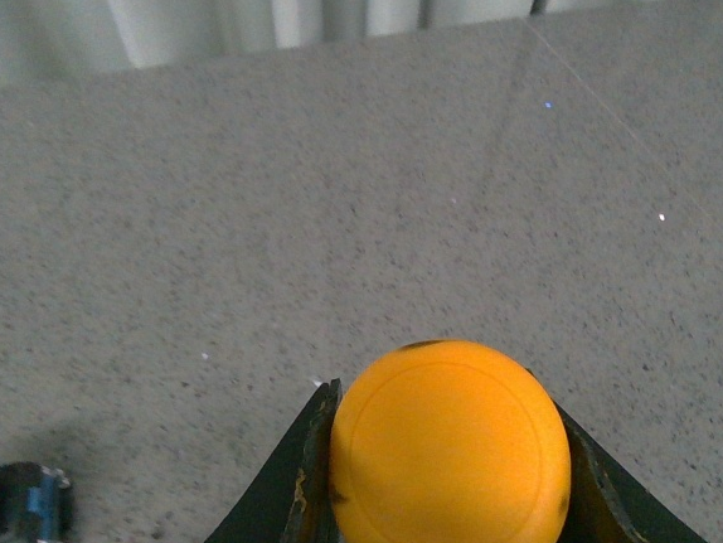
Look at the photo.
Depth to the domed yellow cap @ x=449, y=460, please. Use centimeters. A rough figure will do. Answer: 7 cm
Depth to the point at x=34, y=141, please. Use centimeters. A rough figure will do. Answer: 35 cm
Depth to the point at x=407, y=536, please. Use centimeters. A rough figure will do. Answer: 7 cm
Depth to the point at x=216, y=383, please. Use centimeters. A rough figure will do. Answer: 24 cm
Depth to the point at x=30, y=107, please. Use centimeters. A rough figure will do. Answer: 37 cm
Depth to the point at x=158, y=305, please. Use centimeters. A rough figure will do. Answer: 27 cm
